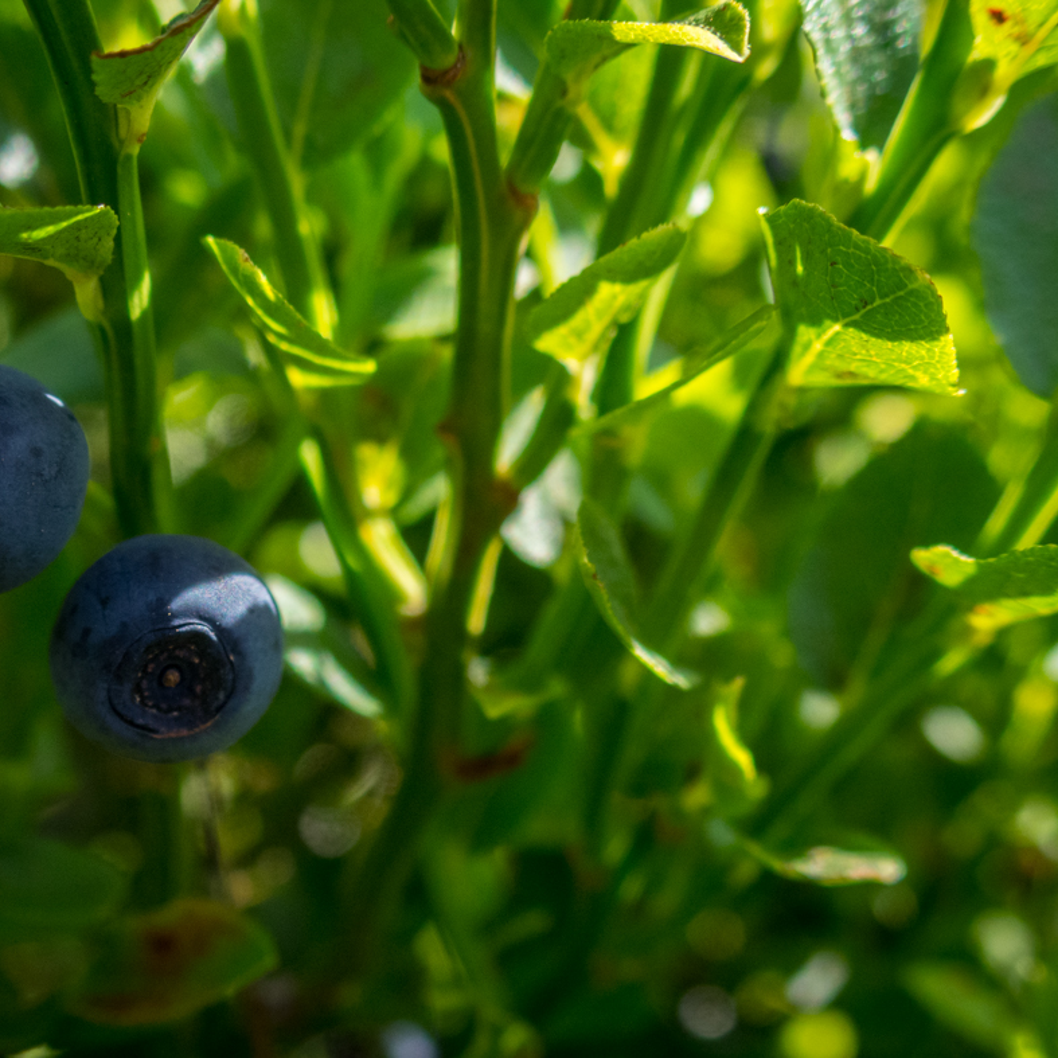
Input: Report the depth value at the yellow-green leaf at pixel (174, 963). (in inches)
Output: I'd say 3 inches.
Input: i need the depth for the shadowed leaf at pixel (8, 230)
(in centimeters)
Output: 5 centimeters from the camera.
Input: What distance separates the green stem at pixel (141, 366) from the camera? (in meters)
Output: Estimated at 0.06 meters.
